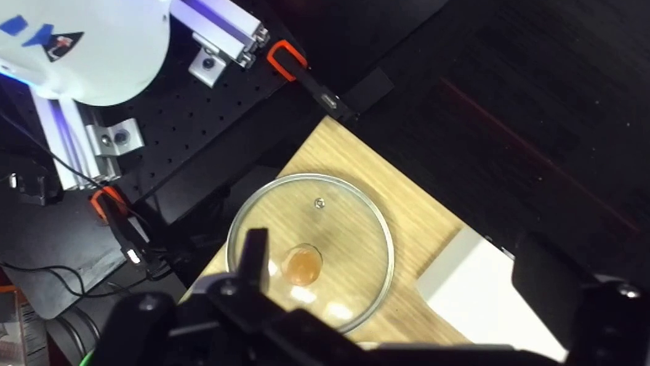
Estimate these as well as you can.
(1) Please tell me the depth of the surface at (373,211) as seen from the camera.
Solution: That's 44.3cm.
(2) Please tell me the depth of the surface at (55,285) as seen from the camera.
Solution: That's 50.1cm.
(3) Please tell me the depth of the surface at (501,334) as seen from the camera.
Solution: That's 38.1cm.
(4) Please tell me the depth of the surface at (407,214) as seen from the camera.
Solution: That's 44.6cm.
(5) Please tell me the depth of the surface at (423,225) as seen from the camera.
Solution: That's 44.4cm.
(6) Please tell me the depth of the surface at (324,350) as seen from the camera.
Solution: That's 8.5cm.
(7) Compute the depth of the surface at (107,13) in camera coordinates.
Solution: Approximately 35.2cm.
